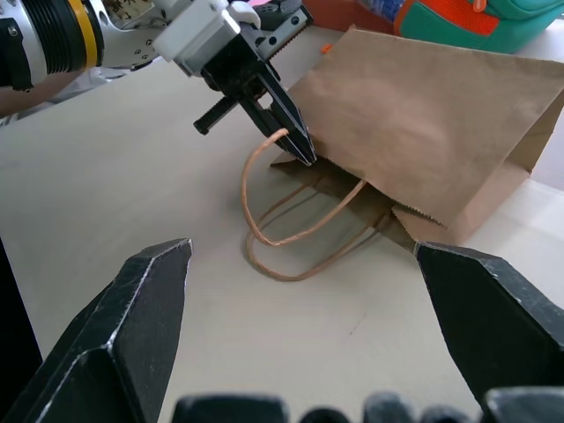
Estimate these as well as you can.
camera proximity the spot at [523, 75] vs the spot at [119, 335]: The spot at [119, 335].
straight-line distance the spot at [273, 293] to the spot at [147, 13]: 223mm.
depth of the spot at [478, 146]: 232mm.
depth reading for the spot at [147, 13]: 248mm.
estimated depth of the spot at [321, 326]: 230mm.
